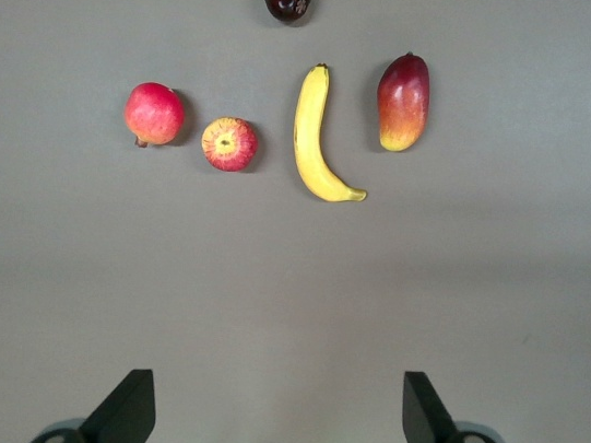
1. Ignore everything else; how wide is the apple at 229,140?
Maybe 71 millimetres.
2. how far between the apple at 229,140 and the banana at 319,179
Somewhere around 130 millimetres.
